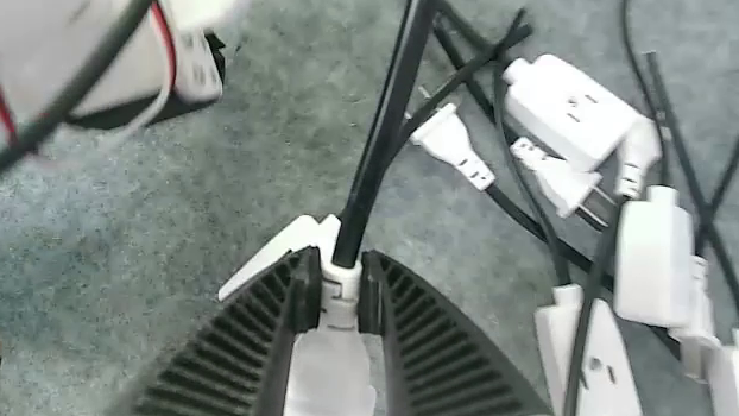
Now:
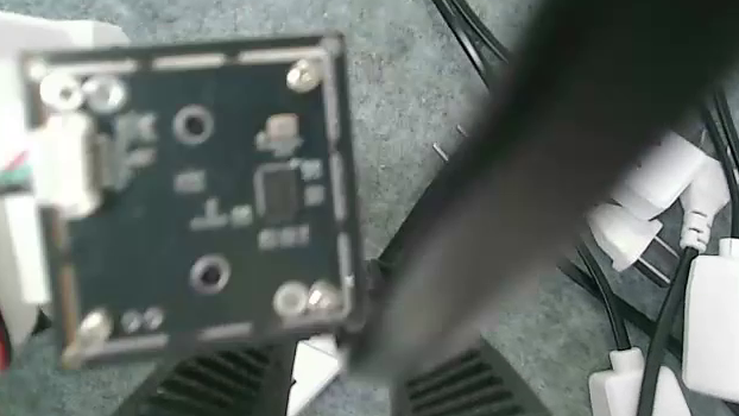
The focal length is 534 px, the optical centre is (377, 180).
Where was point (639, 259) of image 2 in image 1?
[581, 207]
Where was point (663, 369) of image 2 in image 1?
[599, 301]
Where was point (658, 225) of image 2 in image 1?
[598, 177]
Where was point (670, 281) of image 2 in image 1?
[608, 226]
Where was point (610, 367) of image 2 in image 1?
[553, 302]
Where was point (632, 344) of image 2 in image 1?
[573, 280]
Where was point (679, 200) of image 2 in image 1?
[614, 153]
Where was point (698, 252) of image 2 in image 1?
[629, 198]
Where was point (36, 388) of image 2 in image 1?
[34, 324]
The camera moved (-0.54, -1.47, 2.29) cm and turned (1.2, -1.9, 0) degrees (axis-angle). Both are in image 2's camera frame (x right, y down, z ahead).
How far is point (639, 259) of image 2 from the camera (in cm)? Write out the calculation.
Same point in image 1: (581, 207)
Lens distortion: small
Corrected for the turn = (581, 207) rotated by (-1.2, 1.9, 0) degrees = (602, 219)
Disparity in y = 219 − 259 = -40 px
Pixels from centre = 219 − 180 = 39 px
Depth = (focal length × move down − pixels from centre × move ahead) / disparity = (534 × (-1.47) − 39 × 2.29) / (-40) = (-784.98 − 89.31) / (-40) = -874.29 / (-40) = 21.9 cm
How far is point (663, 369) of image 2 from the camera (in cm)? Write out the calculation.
Same point in image 1: (599, 301)
Lens distortion: small
Corrected for the turn = (599, 301) rotated by (-1.2, 1.9, 0) degrees = (621, 315)
Disparity in y = 315 − 369 = -54 px
Pixels from centre = 315 − 180 = 135 px
Depth = (focal length × move down − pixels from centre × move ahead) / disparity = (534 × (-1.47) − 135 × 2.29) / (-54) = (-784.98 − 309.15) / (-54) = -1094.13 / (-54) = 20.3 cm
